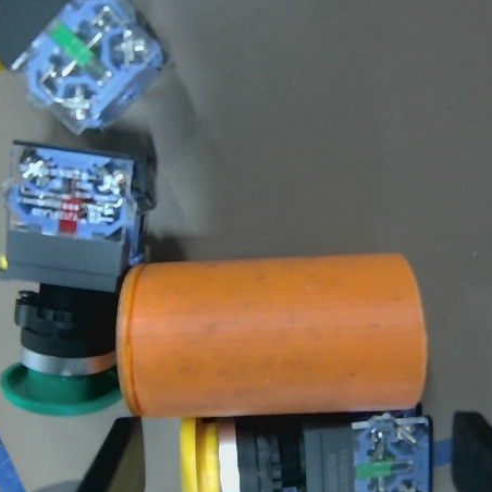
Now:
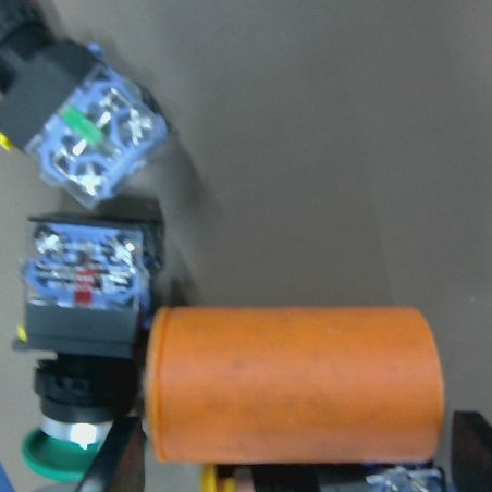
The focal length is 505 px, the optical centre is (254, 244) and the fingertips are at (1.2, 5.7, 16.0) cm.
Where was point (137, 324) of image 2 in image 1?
[123, 257]
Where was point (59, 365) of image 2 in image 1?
[41, 296]
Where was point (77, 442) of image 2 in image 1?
[57, 375]
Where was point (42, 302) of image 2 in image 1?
[25, 230]
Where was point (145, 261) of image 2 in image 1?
[134, 195]
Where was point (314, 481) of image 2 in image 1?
[298, 426]
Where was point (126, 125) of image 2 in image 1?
[119, 47]
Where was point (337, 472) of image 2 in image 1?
[322, 419]
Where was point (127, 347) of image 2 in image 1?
[112, 280]
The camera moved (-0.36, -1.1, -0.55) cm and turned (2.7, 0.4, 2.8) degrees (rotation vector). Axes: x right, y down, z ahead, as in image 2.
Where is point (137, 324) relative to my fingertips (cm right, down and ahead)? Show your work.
In image 1: (123, 257)
Lens distortion: small
With the camera's turn undone = (123, 257) rotated by (-2.7, -0.4, -2.8) degrees = (120, 287)
Disparity in y = 287 - 324 = -37 px
Pixels from centre = 287 - 244 = 43 px
Depth = (focal length * move down - pixels from centre * move ahead) / disparity = (505 * (-1.1) - 43 * (-0.55)) / (-37) = (-555.5 - (-23.65)) / (-37) = -531.85 / (-37) = 14.4 cm
Right of the camera = (x - centre x) * depth / focal length = (137 - 254) * 14.4 / 505 = -3.3 cm
Down from the camera = (y - centre y) * depth / focal length = (324 - 244) * 14.4 / 505 = 2.3 cm
From the fingertips = (right, down, depth) - fingertips = (-3.3, 2.3, 14.4) - (1.2, 5.7, 16.0) = (-4.5, -3.4, -1.6) cm
Between the fingers? no
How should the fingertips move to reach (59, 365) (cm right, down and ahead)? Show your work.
In image 1: (41, 296)
Lens distortion: small
With the camera's turn undone = (41, 296) rotated by (-2.7, -0.4, -2.8) degrees = (39, 331)
Disparity in y = 331 - 365 = -34 px
Pixels from centre = 331 - 244 = 87 px
Depth = (focal length * move down - pixels from centre * move ahead) / disparity = (505 * (-1.1) - 87 * (-0.55)) / (-34) = (-555.5 - (-47.85)) / (-34) = -507.65 / (-34) = 14.9 cm
Right of the camera = (x - centre x) * depth / focal length = (59 - 254) * 14.9 / 505 = -5.8 cm
Down from the camera = (y - centre y) * depth / focal length = (365 - 244) * 14.9 / 505 = 3.6 cm
From the fingertips = (right, down, depth) - fingertips = (-5.8, 3.6, 14.9) - (1.2, 5.7, 16.0) = (-7.0, -2.1, -1.1) cm
Between the fingers? no
